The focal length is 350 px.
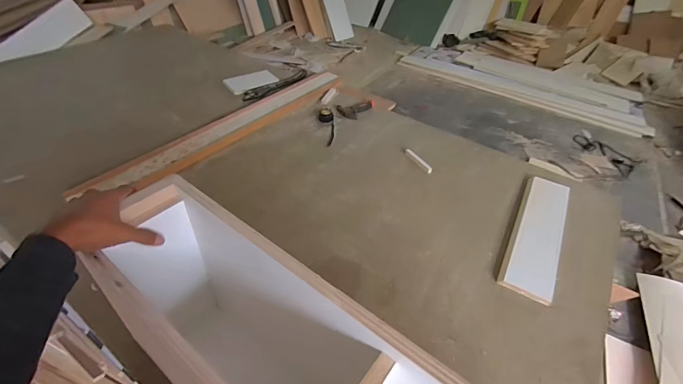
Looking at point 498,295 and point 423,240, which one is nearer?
point 498,295

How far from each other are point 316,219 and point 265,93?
744 mm

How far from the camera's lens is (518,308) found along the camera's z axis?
0.79 meters

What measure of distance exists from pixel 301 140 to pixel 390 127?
34.4cm

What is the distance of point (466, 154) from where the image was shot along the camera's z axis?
3.980 feet

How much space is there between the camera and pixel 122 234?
1.537 feet

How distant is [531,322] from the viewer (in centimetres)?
76.0

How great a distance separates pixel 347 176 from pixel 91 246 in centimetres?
77.2

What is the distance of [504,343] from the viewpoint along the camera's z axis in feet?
2.37

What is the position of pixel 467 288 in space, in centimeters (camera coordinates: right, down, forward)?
(30.1, 22.9, 82.5)

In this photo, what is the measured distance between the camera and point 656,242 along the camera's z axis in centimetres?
196.4

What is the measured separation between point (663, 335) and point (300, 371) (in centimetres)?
179.0

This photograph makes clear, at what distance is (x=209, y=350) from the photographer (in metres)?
0.66

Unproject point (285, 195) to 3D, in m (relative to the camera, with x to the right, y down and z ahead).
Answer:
(-0.167, 0.009, 1.023)

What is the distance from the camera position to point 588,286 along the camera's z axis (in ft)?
2.69

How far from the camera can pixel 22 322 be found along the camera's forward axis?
32.5 cm

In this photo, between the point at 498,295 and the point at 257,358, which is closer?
the point at 257,358

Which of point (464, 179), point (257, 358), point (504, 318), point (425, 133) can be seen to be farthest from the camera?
point (425, 133)

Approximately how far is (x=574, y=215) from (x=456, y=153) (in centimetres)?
40.4

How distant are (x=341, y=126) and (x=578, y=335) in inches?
37.23

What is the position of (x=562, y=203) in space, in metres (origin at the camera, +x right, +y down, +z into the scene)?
(0.652, 0.035, 1.019)

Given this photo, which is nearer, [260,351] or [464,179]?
[260,351]

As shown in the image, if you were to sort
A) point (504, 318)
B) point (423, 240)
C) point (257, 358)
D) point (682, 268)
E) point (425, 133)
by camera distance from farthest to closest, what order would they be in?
point (682, 268) → point (425, 133) → point (423, 240) → point (504, 318) → point (257, 358)
